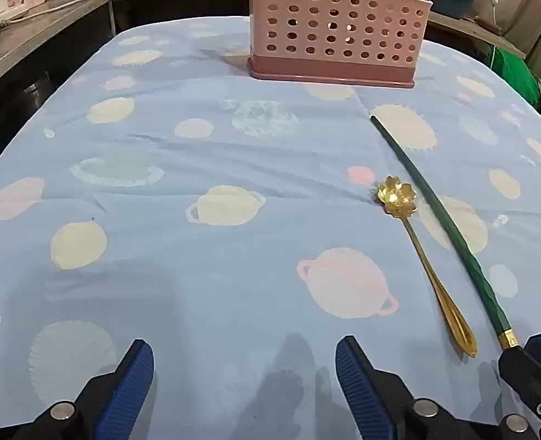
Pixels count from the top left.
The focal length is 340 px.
### Where in the image can you see a spoon?
[423, 262]

### How far do you reckon the spot at [510, 218] is from the spot at [370, 168]? Use centimetres. Use a full sentence.
A straight line from the spot at [510, 218] to the spot at [370, 168] would be 11.8 cm long.

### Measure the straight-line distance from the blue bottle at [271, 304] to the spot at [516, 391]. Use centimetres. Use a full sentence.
I don't see any blue bottle in this image.

